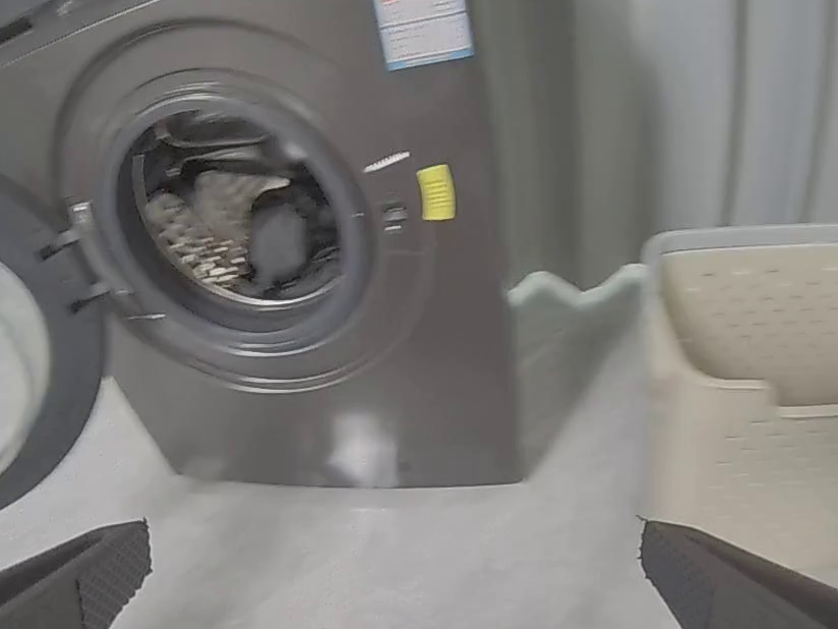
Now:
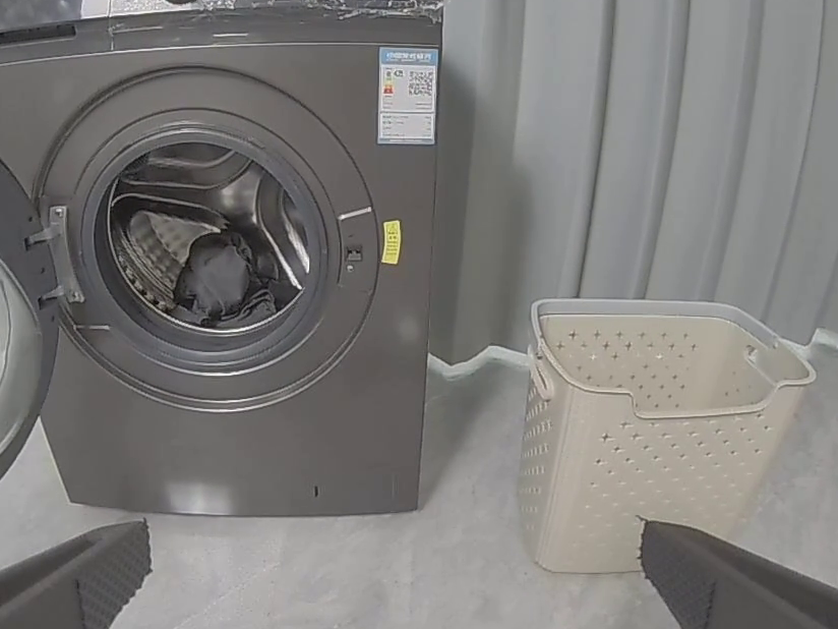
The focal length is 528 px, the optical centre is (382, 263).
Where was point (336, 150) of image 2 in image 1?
[344, 87]
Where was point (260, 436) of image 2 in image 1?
[335, 412]
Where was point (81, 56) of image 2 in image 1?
[48, 46]
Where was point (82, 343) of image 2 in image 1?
[140, 332]
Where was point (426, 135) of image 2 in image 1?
[457, 45]
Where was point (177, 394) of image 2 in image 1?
[242, 375]
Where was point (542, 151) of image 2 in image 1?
[665, 27]
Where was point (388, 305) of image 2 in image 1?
[452, 265]
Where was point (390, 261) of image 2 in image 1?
[439, 215]
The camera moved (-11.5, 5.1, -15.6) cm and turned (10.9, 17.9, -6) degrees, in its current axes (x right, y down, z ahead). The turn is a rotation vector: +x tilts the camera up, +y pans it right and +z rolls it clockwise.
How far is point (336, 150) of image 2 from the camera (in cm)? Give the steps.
In image 1: (344, 87)
Lens distortion: small
Corrected for the turn = (344, 87) rotated by (-10.9, -17.9, 6) degrees = (189, 174)
Parallax in x = 189 - 336 = -147 px
Pixels from centre = 189 - 382 = -193 px
Depth = (focal length * move right - pixels from centre * move ahead) / parallax = (528 * (-11.5) - (-193) * (-15.6)) / (-147) = (-6072 - 3010.8) / (-147) = -9082.8 / (-147) = 61.8 cm
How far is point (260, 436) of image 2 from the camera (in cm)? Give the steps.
In image 1: (335, 412)
Lens distortion: small
Corrected for the turn = (335, 412) rotated by (-10.9, -17.9, 6) degrees = (122, 532)
Parallax in x = 122 - 260 = -138 px
Pixels from centre = 122 - 382 = -260 px
Depth = (focal length * move right - pixels from centre * move ahead) / parallax = (528 * (-11.5) - (-260) * (-15.6)) / (-138) = (-6072 - 4056) / (-138) = -10128 / (-138) = 73.4 cm
